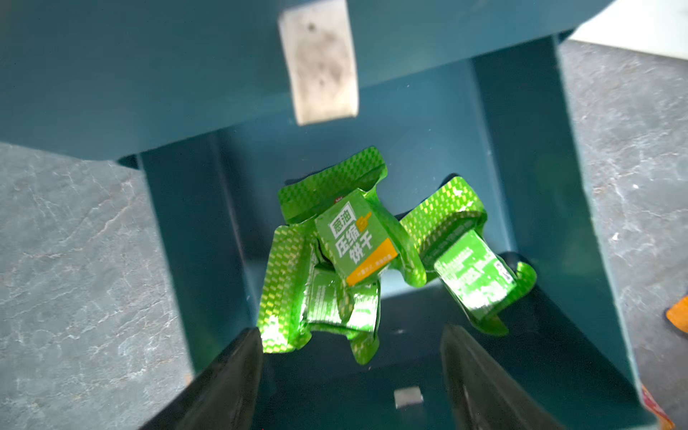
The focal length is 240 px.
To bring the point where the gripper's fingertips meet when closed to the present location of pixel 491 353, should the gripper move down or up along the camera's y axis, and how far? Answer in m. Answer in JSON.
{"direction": "down", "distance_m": 0.036}

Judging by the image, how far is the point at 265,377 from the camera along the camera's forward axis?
16.5 cm

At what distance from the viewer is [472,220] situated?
15.5 centimetres

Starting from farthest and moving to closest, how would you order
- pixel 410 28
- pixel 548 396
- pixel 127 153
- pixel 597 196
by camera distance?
pixel 597 196 > pixel 548 396 > pixel 127 153 > pixel 410 28

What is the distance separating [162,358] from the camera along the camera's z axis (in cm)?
24.1

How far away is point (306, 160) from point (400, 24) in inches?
4.38

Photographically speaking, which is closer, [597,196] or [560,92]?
[560,92]

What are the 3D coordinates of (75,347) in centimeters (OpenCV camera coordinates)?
(-28.1, 13.5, 24.7)

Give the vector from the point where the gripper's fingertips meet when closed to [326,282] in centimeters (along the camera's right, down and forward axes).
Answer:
(-1.3, -0.8, 5.2)

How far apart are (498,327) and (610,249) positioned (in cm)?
17.3

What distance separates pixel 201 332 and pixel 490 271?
16.5 cm

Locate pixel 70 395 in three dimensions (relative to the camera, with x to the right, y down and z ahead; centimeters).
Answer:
(-28.1, 17.8, 24.4)

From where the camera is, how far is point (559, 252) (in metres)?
0.128

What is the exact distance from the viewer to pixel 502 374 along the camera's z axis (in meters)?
0.069

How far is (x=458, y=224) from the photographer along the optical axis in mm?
156

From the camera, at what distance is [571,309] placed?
0.129m

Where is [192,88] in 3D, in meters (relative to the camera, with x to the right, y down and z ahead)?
(-0.044, -0.032, 0.068)

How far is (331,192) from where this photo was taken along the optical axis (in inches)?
6.34

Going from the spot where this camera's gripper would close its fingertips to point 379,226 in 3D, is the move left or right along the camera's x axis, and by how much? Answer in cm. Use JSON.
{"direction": "right", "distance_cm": 1.8}

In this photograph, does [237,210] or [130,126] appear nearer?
[130,126]

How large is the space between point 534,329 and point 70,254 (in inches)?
16.91

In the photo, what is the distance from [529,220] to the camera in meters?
0.143

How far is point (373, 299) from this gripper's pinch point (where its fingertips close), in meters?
0.051

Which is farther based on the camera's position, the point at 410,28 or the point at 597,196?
the point at 597,196

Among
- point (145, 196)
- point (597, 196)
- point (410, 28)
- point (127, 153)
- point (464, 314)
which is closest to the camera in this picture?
point (410, 28)

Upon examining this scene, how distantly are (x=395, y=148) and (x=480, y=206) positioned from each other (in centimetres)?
6.6

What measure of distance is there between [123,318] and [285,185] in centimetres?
23.7
